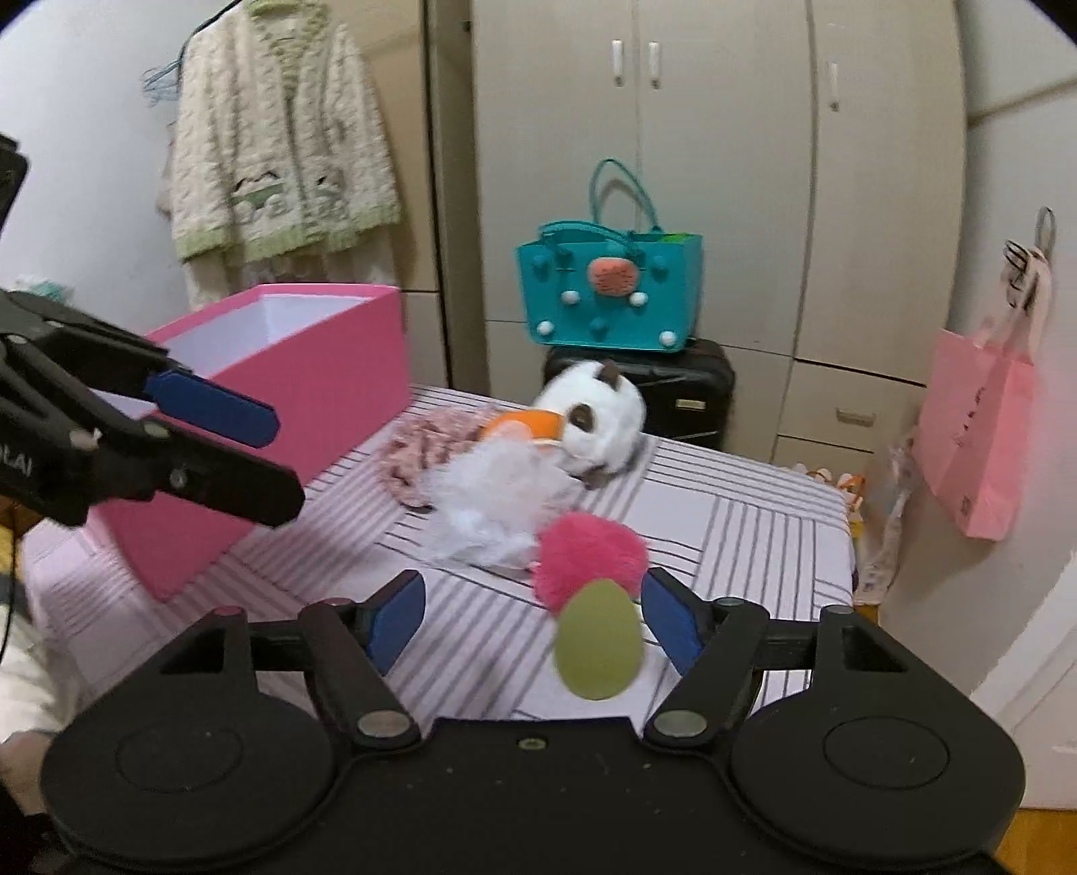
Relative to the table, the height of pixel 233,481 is 132 mm.
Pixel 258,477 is 129 mm above the table.
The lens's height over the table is 200 mm.
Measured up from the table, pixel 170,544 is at 32 mm.
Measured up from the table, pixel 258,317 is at 81 mm.
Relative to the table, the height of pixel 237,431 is 116 mm.
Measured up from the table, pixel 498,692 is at 0 mm.
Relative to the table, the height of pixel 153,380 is 147 mm.
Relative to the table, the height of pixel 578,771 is 144 mm.
